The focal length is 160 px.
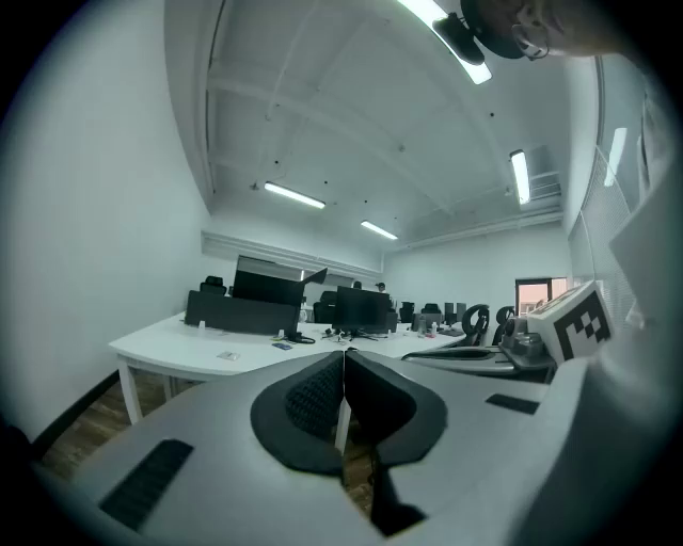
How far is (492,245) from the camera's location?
9.635 ft

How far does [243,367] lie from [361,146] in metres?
3.167

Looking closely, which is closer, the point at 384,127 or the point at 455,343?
the point at 455,343

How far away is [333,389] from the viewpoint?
8.8 centimetres

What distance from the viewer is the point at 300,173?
2.978 meters

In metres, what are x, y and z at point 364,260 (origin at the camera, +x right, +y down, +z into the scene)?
(0.669, -0.389, 5.100)

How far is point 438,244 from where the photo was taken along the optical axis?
4057 mm

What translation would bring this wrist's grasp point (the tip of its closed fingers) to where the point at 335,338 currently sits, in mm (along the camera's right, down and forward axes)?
(-78, 532, 1258)

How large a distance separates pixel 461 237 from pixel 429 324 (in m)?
2.707

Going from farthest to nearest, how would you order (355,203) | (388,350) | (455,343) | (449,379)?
(355,203) > (455,343) > (388,350) > (449,379)

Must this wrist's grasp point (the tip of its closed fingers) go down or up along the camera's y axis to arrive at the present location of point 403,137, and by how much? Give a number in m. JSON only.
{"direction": "up", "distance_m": 2.166}

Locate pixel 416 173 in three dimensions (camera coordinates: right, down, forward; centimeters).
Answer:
(137.6, -187.9, 259.4)

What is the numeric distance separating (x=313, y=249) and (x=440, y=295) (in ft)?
11.635

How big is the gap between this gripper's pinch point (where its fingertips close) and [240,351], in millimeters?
905

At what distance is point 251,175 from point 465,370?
4.217 m

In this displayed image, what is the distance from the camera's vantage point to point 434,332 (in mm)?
1743

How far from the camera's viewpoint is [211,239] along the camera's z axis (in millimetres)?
3134

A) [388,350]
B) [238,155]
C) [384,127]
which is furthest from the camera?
[238,155]

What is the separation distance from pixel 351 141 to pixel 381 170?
32.23 inches

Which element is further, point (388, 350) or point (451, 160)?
point (451, 160)

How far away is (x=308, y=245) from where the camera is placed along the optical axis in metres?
4.269

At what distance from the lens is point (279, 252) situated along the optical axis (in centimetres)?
379.2

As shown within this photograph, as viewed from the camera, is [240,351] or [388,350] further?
[388,350]

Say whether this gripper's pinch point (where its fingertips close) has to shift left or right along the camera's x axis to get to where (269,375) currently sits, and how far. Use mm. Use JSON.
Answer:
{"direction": "left", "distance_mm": 45}

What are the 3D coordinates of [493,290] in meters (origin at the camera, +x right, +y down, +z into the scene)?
(3.274, 0.389, 2.754)

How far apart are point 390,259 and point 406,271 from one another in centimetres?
75.5

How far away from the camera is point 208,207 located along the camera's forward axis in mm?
2950
